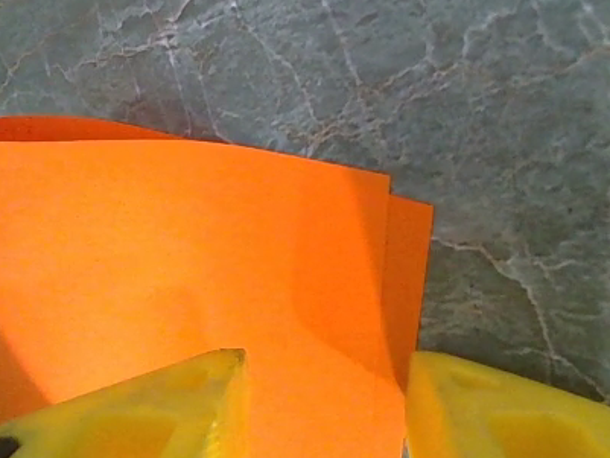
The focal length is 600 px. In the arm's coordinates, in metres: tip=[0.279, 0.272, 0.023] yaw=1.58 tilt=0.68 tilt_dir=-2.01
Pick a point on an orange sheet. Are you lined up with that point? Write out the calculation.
Orange sheet: at (130, 250)
Going straight down, the gripper lands at: (348, 364)
Offset right in the image ≈ -0.043 m
Offset up in the image ≈ 0.013 m
Image right, in the arm's axes = (cos(yaw), sin(yaw)) = (cos(1.58), sin(1.58)) = (-0.009, 1.000)
Image up, in the arm's axes = (-sin(yaw), cos(yaw)) = (-1.000, -0.009)
Move = offset right · image right + offset up · image up = -0.043 · (-0.009, 1.000) + 0.013 · (-1.000, -0.009) = (-0.013, -0.043) m
Target = tip + move = (0.279, 0.272) + (-0.013, -0.043) = (0.266, 0.229) m
Distance to move = √((-0.013)² + (-0.043)²) = 0.045 m
Lined up (within 0.02 m)? 0.045 ≥ 0.02, so no
